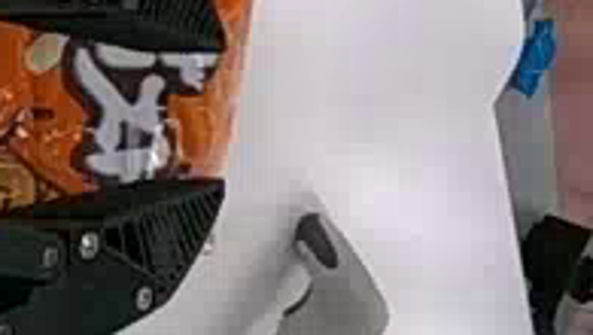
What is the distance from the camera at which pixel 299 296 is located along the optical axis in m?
0.517

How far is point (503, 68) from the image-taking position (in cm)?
70.2

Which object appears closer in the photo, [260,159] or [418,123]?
[260,159]

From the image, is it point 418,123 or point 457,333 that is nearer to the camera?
point 418,123

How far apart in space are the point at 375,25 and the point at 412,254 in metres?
0.268

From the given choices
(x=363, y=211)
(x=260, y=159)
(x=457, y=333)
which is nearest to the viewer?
(x=260, y=159)

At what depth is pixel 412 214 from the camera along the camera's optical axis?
63.1 cm

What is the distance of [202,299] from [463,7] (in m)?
0.340

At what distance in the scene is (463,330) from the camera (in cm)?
87.3

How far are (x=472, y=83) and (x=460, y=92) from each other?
0.096 feet

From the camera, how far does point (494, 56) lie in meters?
0.670

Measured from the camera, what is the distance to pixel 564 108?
3420 mm

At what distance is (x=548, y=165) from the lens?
11.638ft

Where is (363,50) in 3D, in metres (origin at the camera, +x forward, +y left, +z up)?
(0.482, -0.050, 0.086)

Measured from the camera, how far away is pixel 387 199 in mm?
585

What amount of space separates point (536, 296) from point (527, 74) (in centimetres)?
131.5

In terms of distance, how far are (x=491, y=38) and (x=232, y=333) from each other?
385mm

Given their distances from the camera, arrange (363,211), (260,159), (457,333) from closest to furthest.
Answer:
(260,159) < (363,211) < (457,333)

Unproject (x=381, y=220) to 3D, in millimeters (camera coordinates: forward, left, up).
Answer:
(587, -77, -47)

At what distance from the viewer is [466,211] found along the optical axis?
75.2 centimetres

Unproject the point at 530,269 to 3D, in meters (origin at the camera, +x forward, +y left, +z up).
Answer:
(3.465, -1.269, -0.562)

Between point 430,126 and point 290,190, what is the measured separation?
0.193 metres

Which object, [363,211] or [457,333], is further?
[457,333]
